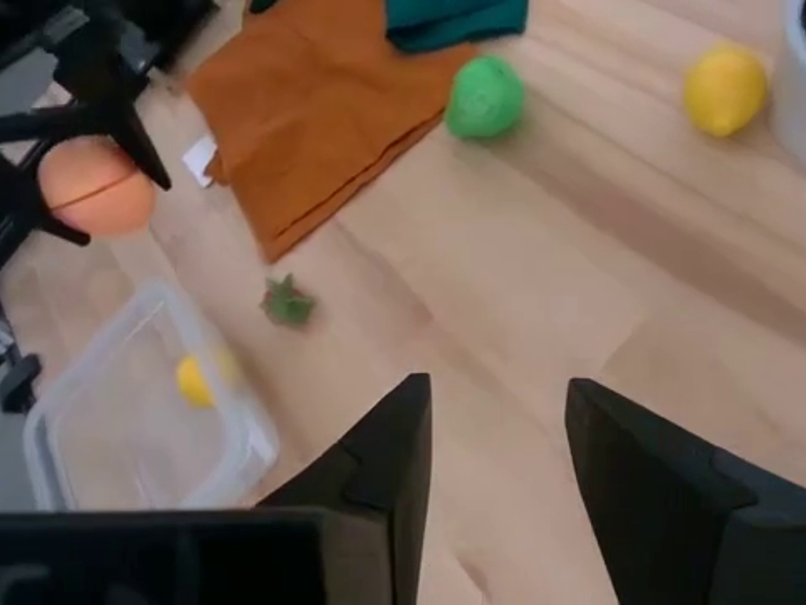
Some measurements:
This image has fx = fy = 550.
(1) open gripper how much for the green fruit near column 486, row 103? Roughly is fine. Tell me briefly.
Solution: Close to 0.05 m.
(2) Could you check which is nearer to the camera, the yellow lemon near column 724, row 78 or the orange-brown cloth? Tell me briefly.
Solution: The yellow lemon.
